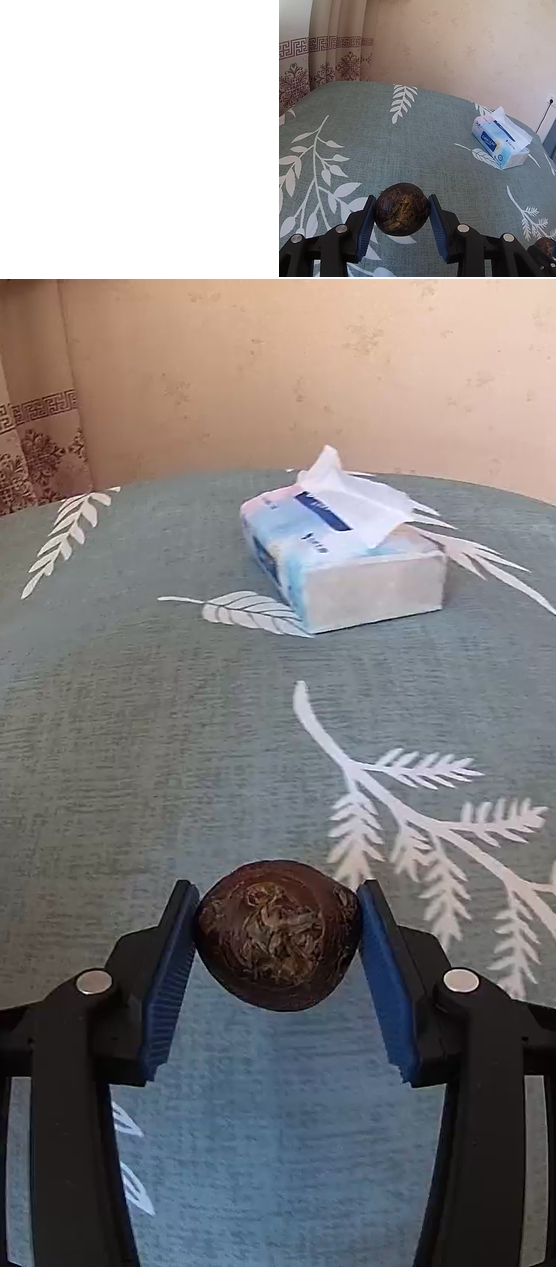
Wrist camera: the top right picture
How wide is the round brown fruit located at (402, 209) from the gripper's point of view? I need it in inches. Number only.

1.6

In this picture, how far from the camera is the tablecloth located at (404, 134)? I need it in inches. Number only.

11.4

